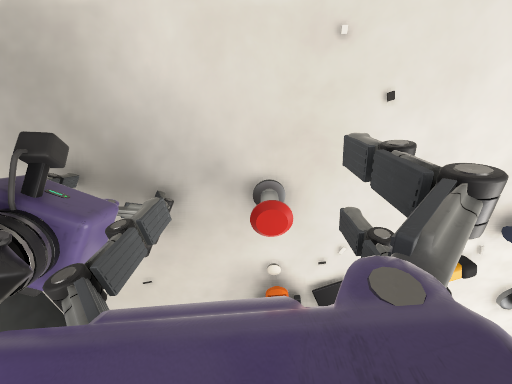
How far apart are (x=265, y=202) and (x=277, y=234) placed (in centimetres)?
4.8

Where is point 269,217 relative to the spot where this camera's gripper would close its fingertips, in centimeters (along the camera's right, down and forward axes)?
(2.0, 2.7, 10.1)

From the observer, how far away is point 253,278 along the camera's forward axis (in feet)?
1.347

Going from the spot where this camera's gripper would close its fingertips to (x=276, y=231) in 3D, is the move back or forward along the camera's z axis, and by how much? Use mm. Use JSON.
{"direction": "forward", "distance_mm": 110}

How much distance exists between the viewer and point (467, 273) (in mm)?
352

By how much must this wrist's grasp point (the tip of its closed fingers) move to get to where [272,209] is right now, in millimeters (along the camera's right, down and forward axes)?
(23, 17, 95)

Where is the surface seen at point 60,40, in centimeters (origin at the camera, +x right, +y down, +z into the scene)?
(-22.9, -17.7, 23.3)

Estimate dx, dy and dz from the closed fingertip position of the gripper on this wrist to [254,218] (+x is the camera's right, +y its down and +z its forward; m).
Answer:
(0.001, 0.029, 0.104)

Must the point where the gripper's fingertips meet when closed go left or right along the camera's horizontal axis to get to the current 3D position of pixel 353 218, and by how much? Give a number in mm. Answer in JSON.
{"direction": "right", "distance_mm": 69}

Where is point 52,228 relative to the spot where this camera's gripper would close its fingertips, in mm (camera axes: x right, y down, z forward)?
(-164, 26, 17)

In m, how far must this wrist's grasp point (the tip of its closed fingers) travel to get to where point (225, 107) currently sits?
0.169

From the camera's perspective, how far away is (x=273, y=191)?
0.992 feet

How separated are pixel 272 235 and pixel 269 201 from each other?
48 millimetres

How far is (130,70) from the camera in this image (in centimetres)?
24.6

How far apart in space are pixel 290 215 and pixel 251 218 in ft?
0.163

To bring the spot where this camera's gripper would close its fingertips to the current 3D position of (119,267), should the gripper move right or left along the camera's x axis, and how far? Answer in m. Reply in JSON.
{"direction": "left", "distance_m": 0.066}

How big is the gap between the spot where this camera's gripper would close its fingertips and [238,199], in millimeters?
182

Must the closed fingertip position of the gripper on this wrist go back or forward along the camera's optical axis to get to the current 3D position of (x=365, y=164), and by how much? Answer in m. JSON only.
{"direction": "back", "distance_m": 0.043}

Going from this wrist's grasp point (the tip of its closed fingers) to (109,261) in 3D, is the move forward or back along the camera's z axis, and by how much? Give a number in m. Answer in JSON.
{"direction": "back", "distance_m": 0.052}

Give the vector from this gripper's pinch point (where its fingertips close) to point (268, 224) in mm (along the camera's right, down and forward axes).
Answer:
(19, 37, 105)
